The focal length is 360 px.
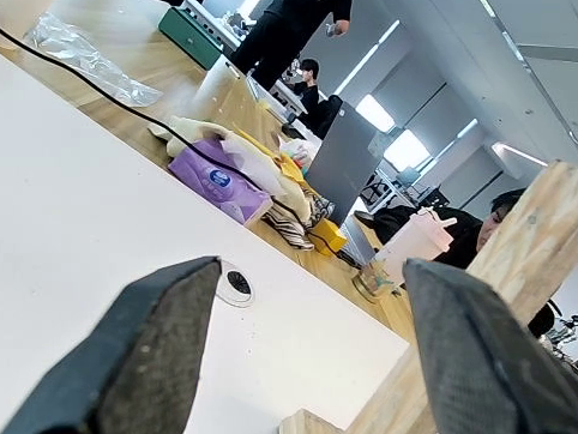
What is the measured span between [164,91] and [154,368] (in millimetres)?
725

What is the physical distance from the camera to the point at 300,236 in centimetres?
59.2

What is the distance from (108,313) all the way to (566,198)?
7.17 inches

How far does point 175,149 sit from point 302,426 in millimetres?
367

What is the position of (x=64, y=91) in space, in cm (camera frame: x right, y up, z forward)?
(-25.5, 14.2, 43.0)

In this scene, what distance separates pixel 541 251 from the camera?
0.156 m

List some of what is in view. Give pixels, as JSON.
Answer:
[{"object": "round cable port", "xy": [232, 283]}]

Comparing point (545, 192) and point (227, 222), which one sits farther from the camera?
point (227, 222)

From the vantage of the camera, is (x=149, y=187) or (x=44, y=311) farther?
(x=149, y=187)

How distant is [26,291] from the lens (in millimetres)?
206

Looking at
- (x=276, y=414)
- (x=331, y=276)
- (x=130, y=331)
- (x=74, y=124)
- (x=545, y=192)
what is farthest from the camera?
(x=331, y=276)

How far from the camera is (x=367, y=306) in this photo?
0.635m

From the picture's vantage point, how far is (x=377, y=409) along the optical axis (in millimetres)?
190

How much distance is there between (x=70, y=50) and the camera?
529 mm

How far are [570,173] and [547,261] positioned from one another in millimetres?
43

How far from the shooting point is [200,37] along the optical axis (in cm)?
105.3

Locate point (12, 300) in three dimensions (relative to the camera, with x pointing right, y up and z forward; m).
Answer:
(-0.147, -0.044, 0.197)

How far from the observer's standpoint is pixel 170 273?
7.9 cm
